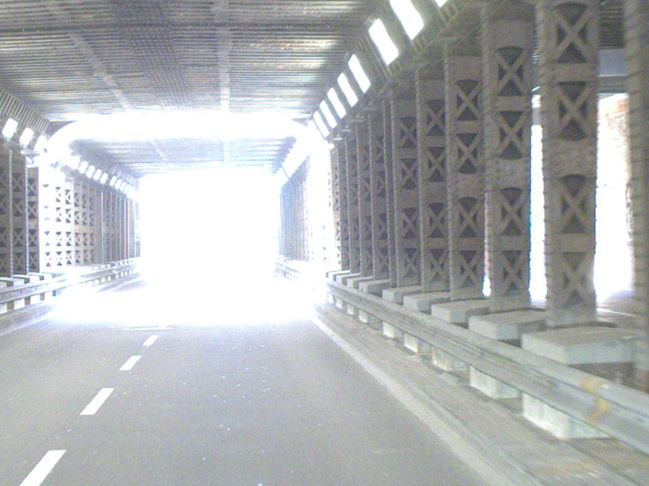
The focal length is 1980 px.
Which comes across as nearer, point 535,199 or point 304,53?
point 535,199

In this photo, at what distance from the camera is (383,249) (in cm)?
3781

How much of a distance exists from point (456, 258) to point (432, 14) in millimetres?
3835

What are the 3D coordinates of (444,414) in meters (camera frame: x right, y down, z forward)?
(1.06, 1.50, 17.51)

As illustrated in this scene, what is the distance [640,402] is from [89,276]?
46.5m

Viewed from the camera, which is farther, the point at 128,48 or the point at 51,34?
the point at 128,48

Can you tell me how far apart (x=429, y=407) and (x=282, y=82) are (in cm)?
2302

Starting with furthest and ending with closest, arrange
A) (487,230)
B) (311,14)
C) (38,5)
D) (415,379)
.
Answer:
(311,14), (38,5), (487,230), (415,379)

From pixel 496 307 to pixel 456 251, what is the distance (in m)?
5.71

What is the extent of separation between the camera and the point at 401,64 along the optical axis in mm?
30865

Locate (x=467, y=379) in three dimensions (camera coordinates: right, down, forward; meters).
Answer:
(1.36, 1.29, 18.85)

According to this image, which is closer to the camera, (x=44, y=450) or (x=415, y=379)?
(x=44, y=450)

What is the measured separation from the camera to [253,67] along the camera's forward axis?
37.2 metres

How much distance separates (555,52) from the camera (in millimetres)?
15508

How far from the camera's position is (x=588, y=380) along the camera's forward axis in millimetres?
12248

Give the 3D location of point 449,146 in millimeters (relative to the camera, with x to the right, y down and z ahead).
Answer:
(1619, -1245, 25707)

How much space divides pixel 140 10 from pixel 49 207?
2397 centimetres

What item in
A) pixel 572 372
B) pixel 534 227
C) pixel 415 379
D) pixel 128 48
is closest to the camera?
pixel 572 372

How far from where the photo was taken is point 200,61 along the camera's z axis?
35884mm

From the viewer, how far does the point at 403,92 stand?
106 feet

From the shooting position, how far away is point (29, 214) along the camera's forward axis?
44.5 m

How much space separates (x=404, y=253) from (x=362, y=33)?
4926 millimetres

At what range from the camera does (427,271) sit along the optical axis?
1151 inches
